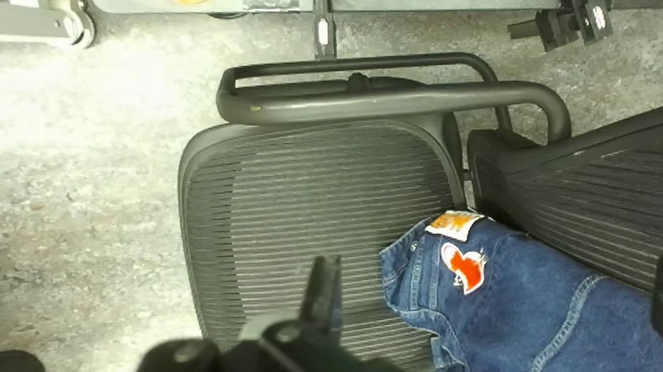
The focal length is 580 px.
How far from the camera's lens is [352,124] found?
88.4 centimetres

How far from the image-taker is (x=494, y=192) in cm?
82.4

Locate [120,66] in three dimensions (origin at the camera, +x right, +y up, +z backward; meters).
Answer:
(-0.471, 0.268, -1.357)

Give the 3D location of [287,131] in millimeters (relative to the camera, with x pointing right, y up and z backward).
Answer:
(-64, 82, -880)

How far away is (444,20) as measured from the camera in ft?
4.288

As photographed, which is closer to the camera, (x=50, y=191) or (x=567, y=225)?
(x=567, y=225)

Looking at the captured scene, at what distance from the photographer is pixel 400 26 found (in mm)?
1313

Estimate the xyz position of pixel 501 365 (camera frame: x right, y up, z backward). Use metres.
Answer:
(0.212, -0.224, -0.701)

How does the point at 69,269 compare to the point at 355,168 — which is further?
the point at 69,269

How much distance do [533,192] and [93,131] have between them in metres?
1.088

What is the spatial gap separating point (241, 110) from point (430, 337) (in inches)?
21.41

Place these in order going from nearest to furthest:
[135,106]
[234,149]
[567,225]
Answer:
[567,225] → [234,149] → [135,106]

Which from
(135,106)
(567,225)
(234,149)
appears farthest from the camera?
(135,106)

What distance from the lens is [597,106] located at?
136.6 cm

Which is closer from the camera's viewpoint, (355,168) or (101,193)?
(355,168)

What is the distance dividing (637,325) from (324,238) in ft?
1.664

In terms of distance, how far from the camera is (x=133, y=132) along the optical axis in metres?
1.398

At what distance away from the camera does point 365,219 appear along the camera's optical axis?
3.009 feet

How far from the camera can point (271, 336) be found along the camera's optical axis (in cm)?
11.5

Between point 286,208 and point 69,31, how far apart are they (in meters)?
0.674

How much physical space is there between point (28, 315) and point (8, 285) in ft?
0.294

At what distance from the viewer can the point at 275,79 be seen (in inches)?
50.59

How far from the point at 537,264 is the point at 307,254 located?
0.402 meters
